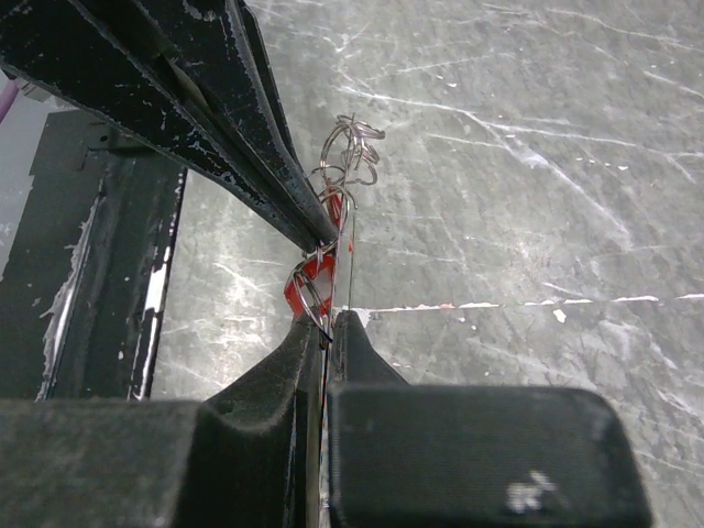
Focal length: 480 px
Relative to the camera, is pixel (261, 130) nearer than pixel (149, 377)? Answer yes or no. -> Yes.
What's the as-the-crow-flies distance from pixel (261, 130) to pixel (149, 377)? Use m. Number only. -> 0.232
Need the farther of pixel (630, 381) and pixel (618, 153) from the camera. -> pixel (618, 153)
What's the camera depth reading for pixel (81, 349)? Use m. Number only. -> 0.305
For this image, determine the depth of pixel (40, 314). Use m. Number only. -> 0.315
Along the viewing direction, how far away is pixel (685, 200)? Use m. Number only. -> 0.326
